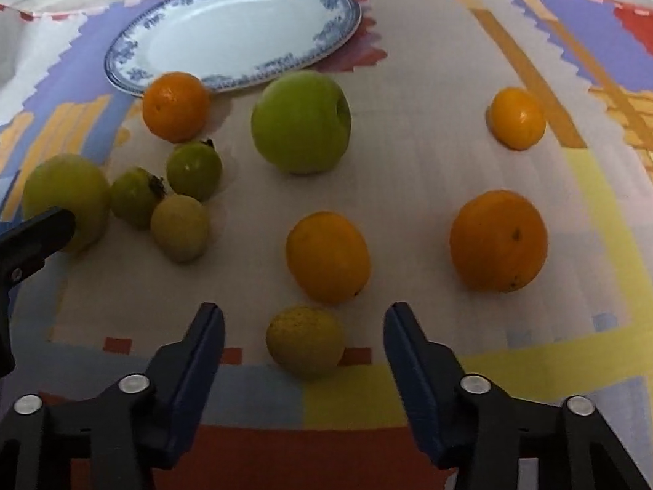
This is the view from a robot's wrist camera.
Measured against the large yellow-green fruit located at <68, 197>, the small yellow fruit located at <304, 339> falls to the right in the image.
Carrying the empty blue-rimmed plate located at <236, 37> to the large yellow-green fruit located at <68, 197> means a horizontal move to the left in the frame.
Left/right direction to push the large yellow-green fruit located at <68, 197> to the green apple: right.
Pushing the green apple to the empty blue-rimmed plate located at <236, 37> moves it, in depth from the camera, farther
